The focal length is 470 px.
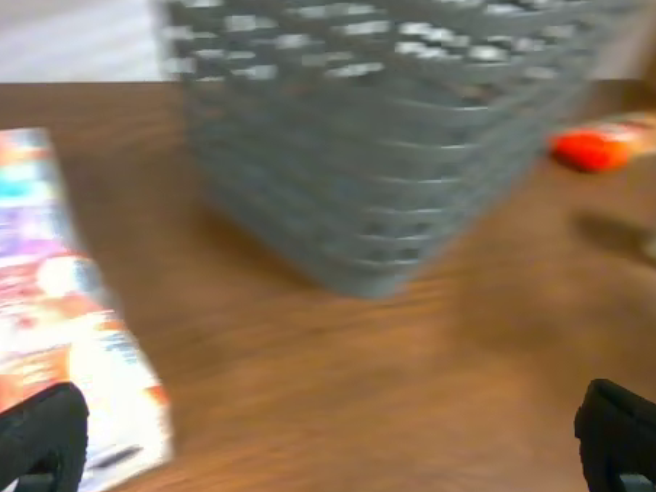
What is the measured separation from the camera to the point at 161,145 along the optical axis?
46.5 cm

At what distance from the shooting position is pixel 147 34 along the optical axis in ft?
1.794

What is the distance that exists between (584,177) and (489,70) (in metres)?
0.415

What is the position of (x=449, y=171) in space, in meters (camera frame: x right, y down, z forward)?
(0.067, -0.041, 0.255)

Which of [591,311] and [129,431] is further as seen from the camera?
[591,311]

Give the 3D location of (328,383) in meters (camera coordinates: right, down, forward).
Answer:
(0.001, 0.083, 0.284)

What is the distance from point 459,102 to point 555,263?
252mm

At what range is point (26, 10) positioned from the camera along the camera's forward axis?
19.18 inches

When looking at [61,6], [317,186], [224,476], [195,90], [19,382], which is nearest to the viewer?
[19,382]

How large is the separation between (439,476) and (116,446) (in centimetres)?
16.0

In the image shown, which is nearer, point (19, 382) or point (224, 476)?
point (19, 382)

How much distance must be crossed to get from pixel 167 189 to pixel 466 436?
305mm

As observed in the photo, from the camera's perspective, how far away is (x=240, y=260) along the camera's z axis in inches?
14.03

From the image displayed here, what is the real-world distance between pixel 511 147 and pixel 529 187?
20.0 centimetres

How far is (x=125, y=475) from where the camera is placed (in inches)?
8.62

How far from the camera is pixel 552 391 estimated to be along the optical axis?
0.991 feet

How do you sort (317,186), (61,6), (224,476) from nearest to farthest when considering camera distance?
(224,476) → (317,186) → (61,6)

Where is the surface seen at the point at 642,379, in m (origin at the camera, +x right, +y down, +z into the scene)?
(0.222, 0.094, 0.320)

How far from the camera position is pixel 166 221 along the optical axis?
37.8 centimetres

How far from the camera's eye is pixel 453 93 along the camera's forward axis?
214 mm

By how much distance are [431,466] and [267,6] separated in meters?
0.258

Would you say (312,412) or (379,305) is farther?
(379,305)

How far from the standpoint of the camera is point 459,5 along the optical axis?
18.5 centimetres
